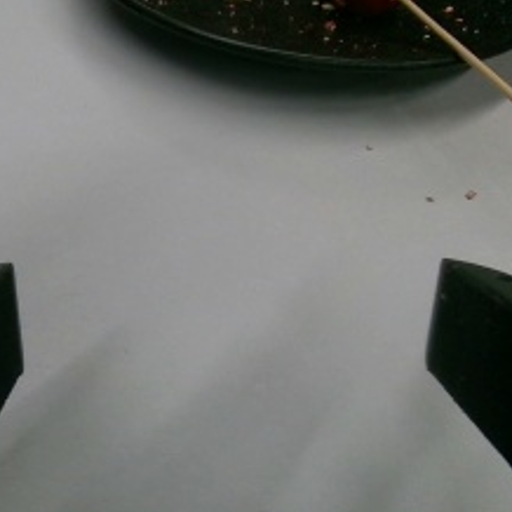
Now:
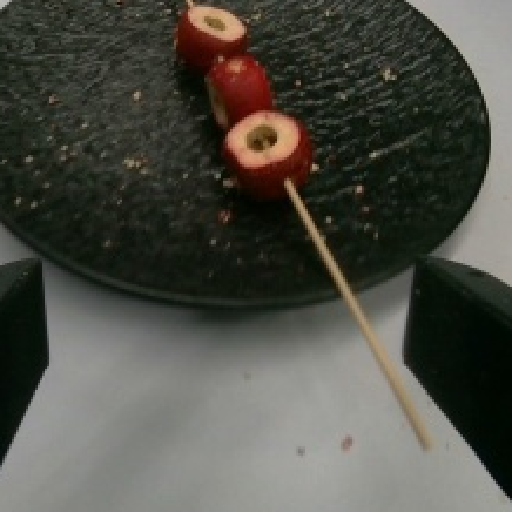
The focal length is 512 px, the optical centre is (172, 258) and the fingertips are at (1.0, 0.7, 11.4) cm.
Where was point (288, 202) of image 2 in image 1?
[393, 10]
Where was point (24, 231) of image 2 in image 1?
[157, 13]
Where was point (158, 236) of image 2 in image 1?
[275, 33]
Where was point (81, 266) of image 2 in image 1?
[215, 35]
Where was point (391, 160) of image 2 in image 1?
out of view
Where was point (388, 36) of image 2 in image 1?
out of view
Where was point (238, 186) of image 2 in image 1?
[340, 4]
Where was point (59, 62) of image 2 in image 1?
out of view
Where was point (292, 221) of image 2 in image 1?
[394, 31]
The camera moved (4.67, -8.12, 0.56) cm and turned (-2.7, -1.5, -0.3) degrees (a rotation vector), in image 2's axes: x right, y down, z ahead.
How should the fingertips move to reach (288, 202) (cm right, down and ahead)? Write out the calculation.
In image 1: (393, 10)
Lens distortion: small
Without the rotation = (393, 10) rotated by (2.7, 1.5, 0.3) degrees = (416, -22)
Shift in y = -22 - 202 = -224 px
Pixels from centre = -22 - 258 = -280 px
Depth = (focal length * move down - pixels from centre * move ahead) / shift = (512 * (-8.12) - (-280) * 0.56) / (-224) = (-4157.44 - (-156.8)) / (-224) = -4000.64 / (-224) = 17.9 cm
Right of the camera = (x - centre x) * depth / focal length = (288 - 172) * 17.9 / 512 = 4.1 cm
Down from the camera = (y - centre y) * depth / focal length = (202 - 258) * 17.9 / 512 = -2.0 cm
Offset = (right, down, depth) - fingertips = (4.1, -2.0, 17.9) - (1.0, 0.7, 11.4) = (3.1, -2.7, 6.5) cm
Is that point where the fingertips would close? no
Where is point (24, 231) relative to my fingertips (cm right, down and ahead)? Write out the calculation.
In image 1: (157, 13)
Lens distortion: small
Without the rotation = (157, 13) rotated by (2.7, 1.5, 0.3) degrees = (172, -17)
Shift in y = -17 - 231 = -248 px
Pixels from centre = -17 - 258 = -275 px
Depth = (focal length * move down - pixels from centre * move ahead) / shift = (512 * (-8.12) - (-275) * 0.56) / (-248) = (-4157.44 - (-154)) / (-248) = -4003.44 / (-248) = 16.1 cm
Right of the camera = (x - centre x) * depth / focal length = (24 - 172) * 16.1 / 512 = -4.7 cm
Down from the camera = (y - centre y) * depth / focal length = (231 - 258) * 16.1 / 512 = -0.8 cm
Offset = (right, down, depth) - fingertips = (-4.7, -0.8, 16.1) - (1.0, 0.7, 11.4) = (-5.7, -1.5, 4.7) cm
Is that point where the fingertips would close? no
